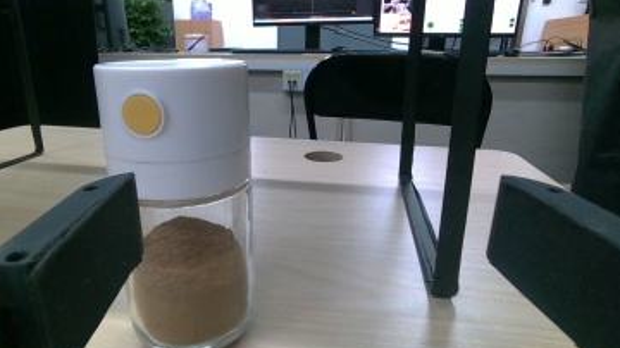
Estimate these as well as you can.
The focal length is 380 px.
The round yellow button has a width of 0.6 in.
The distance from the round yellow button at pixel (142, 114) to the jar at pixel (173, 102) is 0.5 in.
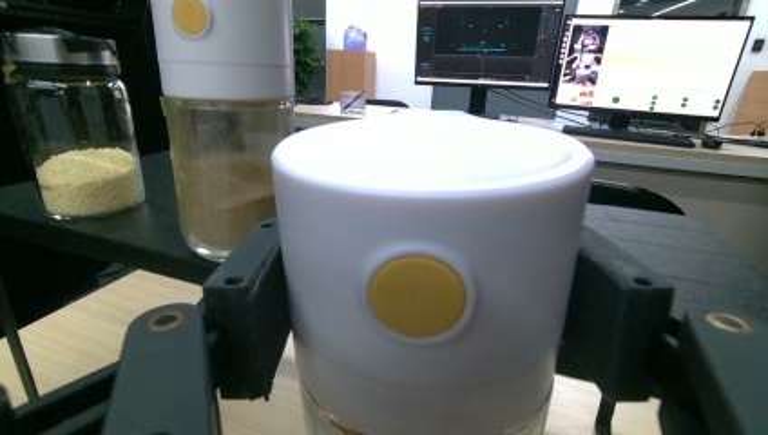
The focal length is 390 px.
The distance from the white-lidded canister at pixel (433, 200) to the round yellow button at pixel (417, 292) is 0.6 in.
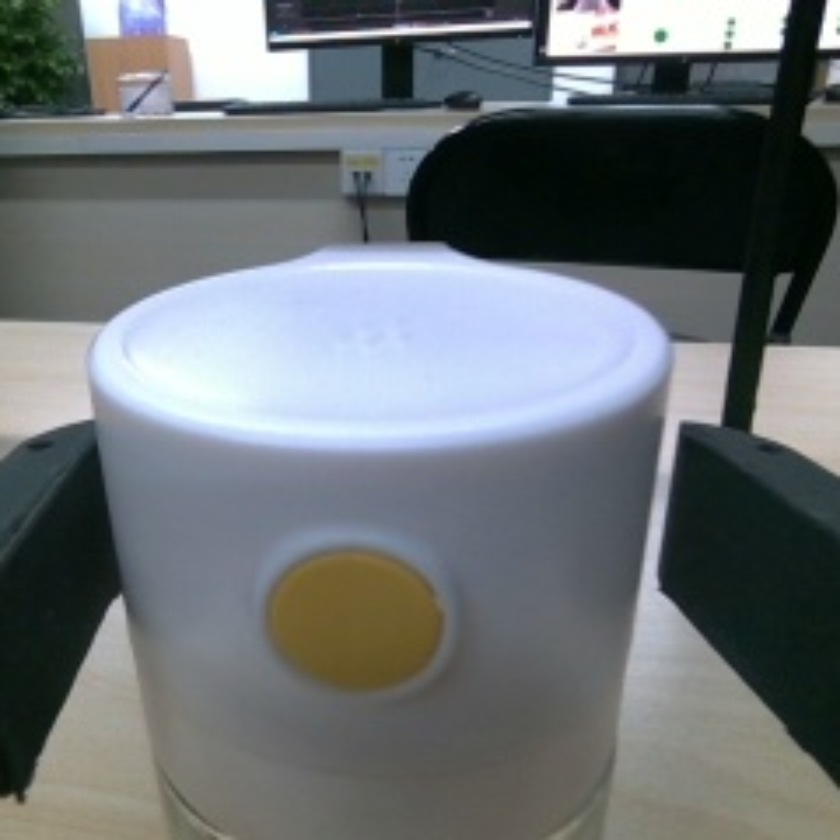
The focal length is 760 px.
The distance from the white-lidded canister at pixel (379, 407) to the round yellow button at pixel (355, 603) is 0.7 in.
